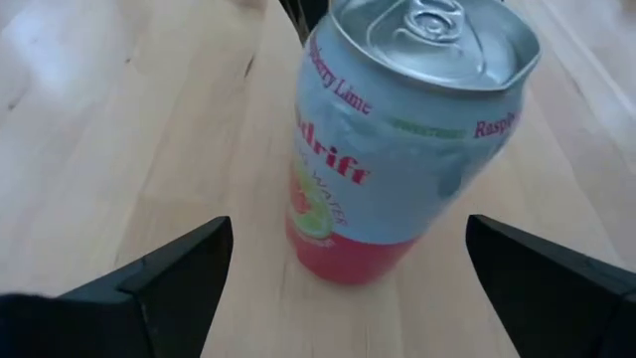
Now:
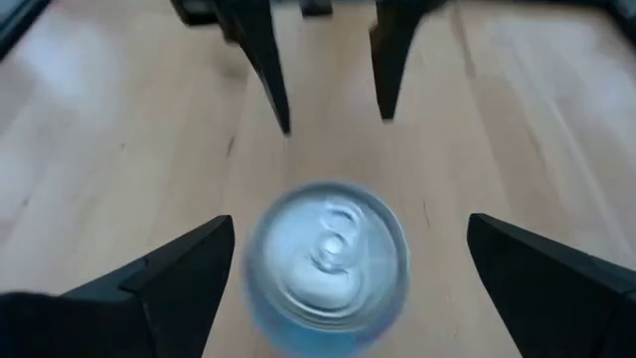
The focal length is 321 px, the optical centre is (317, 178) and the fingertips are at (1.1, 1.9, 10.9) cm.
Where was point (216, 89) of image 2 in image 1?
[231, 17]
